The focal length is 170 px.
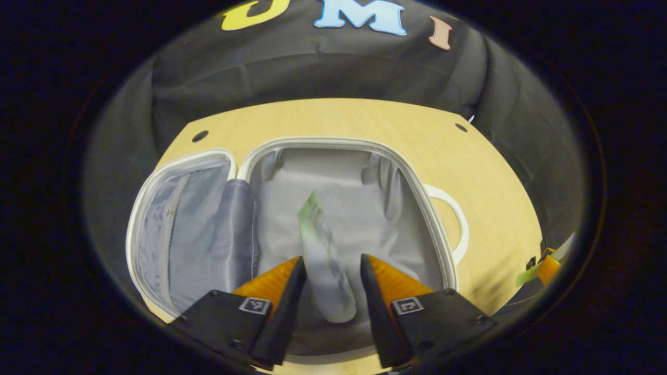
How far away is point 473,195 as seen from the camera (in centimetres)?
29.7

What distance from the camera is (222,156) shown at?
22.6 centimetres

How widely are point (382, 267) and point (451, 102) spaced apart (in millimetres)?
1062

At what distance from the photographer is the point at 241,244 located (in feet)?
0.495

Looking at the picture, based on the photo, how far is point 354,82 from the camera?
60.2 centimetres

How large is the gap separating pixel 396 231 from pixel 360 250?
6.0cm

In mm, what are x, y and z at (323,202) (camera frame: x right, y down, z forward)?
(-15, 19, 243)

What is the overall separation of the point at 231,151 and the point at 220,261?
0.313m

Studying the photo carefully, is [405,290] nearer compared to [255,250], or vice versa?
[405,290]

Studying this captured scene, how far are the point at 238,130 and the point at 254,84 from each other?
1.314 ft

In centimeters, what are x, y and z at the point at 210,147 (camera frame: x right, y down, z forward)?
(-33.5, -13.4, 34.7)

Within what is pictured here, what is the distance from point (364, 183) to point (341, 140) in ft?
0.290

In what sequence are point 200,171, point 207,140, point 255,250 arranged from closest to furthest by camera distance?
1. point 255,250
2. point 200,171
3. point 207,140

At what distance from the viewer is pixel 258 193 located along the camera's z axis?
0.733ft

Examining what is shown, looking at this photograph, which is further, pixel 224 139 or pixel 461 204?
pixel 224 139

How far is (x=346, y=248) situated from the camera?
0.669 feet

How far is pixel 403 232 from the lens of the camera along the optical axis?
0.210 m

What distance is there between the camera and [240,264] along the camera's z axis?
136 mm

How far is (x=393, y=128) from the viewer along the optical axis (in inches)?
16.87

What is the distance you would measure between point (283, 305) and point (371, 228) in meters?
0.179

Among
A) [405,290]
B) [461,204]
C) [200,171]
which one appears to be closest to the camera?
[405,290]

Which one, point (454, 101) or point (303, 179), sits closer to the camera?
point (303, 179)

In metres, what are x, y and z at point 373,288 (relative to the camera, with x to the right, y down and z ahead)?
(0.026, 0.071, 0.088)
